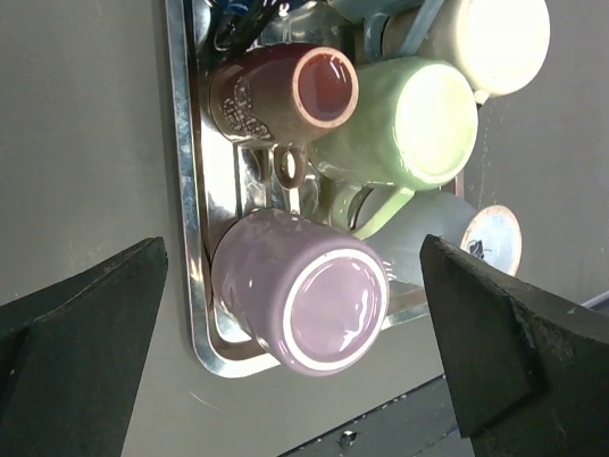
### Reading the image line by line, starting at the top like a page of text, which of the lilac mug at (303, 287) or the green mug at (410, 133) comes later?
the lilac mug

### Which way would a fan aimed from the lilac mug at (303, 287) at the green mug at (410, 133) push the air, left or right as seen by the camera?
right

### To keep the lilac mug at (303, 287) from colliding with the green mug at (410, 133), which sideways direction in the image should it not be moved, right or left?
right

